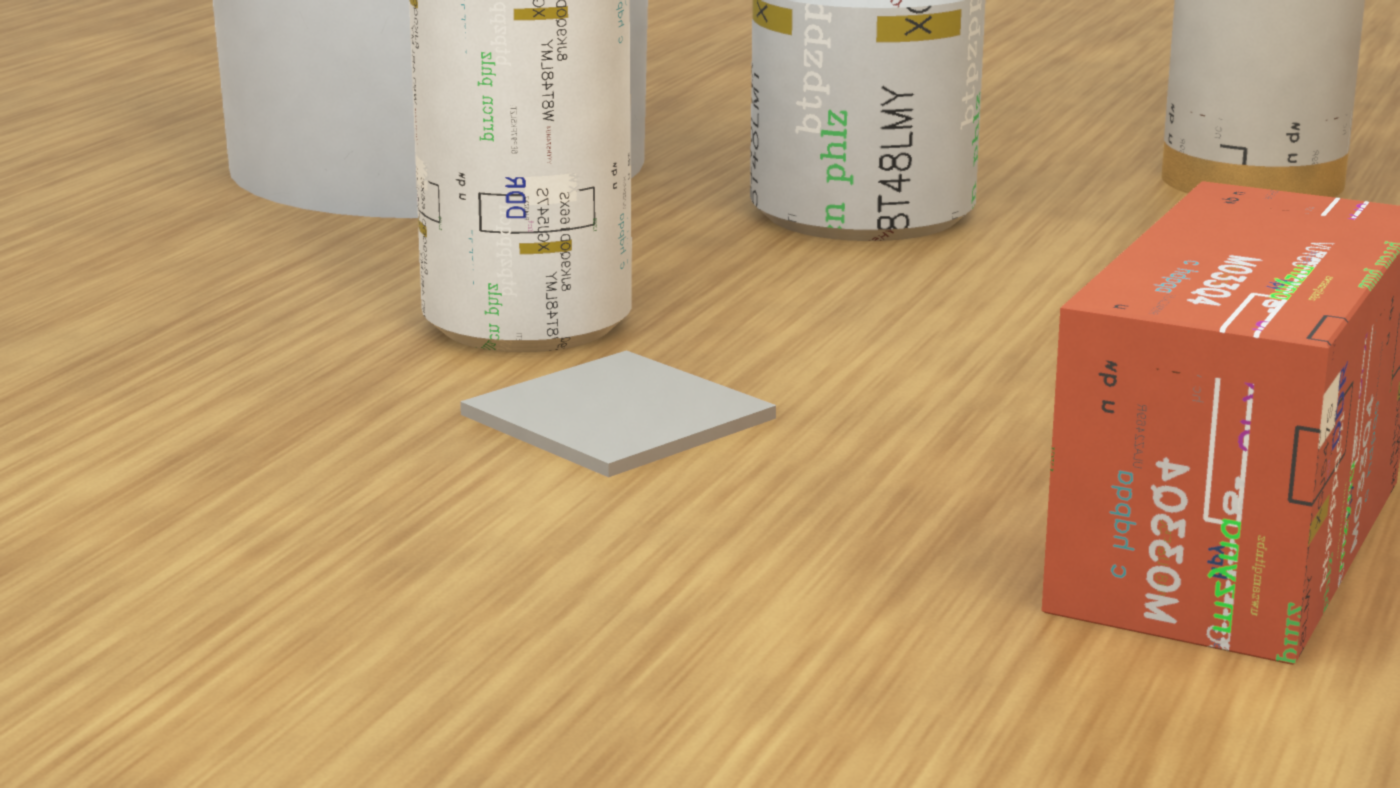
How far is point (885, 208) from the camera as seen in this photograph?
811mm

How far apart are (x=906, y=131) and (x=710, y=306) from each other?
0.106 metres

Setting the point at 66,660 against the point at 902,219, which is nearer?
the point at 66,660

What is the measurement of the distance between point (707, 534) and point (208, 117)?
48.5cm

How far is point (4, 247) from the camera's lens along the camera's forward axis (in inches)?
31.90

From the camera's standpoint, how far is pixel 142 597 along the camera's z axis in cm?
54.6

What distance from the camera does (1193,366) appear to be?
50.3 centimetres

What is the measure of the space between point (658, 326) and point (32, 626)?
0.843 ft

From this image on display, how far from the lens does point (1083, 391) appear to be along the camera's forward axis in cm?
51.7

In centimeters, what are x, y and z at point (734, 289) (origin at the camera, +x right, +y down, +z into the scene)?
(1.2, -3.5, 76.9)

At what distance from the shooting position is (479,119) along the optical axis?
67.9 cm

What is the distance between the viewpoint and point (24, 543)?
575mm

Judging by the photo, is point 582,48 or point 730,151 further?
point 730,151

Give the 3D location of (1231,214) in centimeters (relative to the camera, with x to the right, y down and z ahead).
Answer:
(13.4, -4.5, 58.1)

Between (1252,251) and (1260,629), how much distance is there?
94mm

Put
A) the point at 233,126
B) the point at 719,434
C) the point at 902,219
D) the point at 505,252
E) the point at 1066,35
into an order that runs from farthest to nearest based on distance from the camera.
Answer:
the point at 1066,35, the point at 233,126, the point at 902,219, the point at 505,252, the point at 719,434

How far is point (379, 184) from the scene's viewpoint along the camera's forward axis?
2.764 feet

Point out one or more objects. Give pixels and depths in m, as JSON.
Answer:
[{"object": "box", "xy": [1226, 420], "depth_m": 0.504}]
